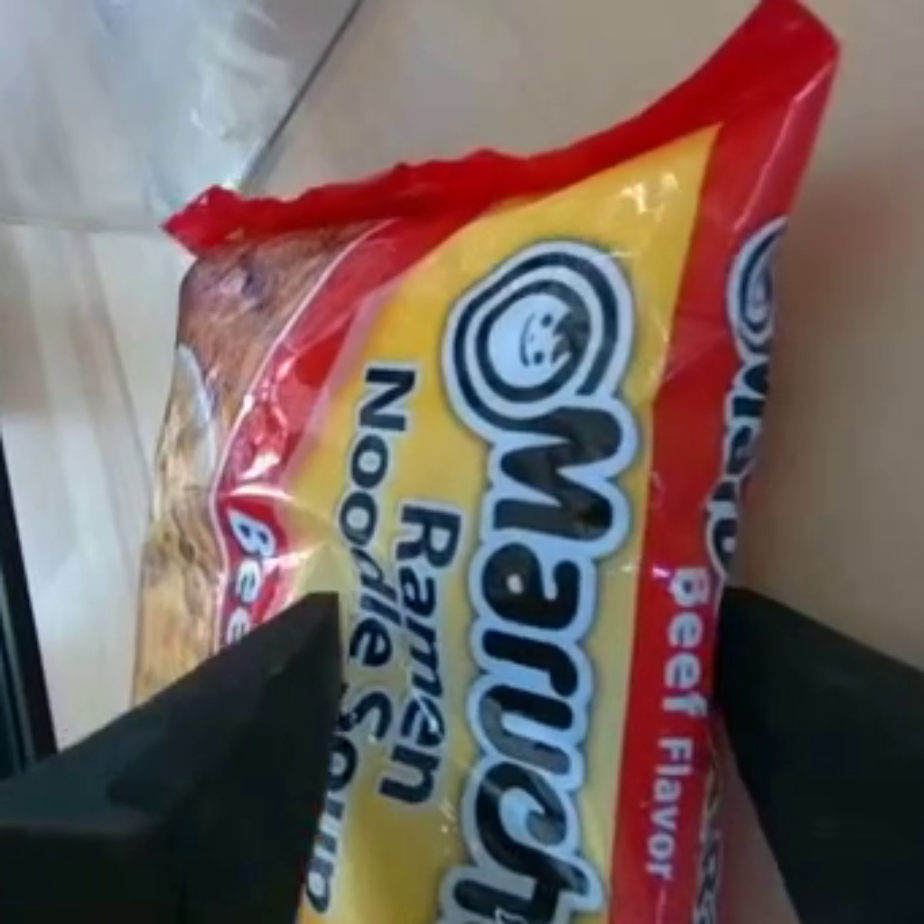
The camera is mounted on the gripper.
Input: Looking down from my wrist, is the red-and-yellow Maruchan packet off to my left? Return a boolean.
Output: true
Input: How far is the red-and-yellow Maruchan packet from where the picture was taken (centimeters)? Roughly is fine.
Output: roughly 9 cm
